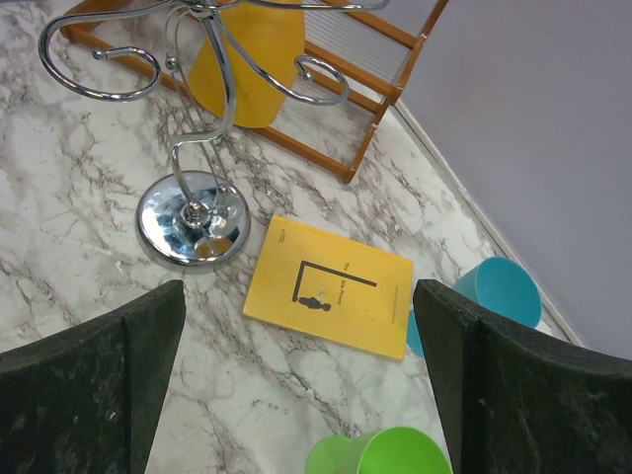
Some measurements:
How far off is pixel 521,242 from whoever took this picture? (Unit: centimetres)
Roughly 65.1 centimetres.
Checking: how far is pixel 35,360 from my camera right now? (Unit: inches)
Roughly 3.0 inches.
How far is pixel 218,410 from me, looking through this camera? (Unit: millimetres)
Roughly 427 millimetres.
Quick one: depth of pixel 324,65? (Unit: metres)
Roughly 0.315 metres.
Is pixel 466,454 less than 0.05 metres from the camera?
No.
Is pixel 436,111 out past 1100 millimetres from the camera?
No.
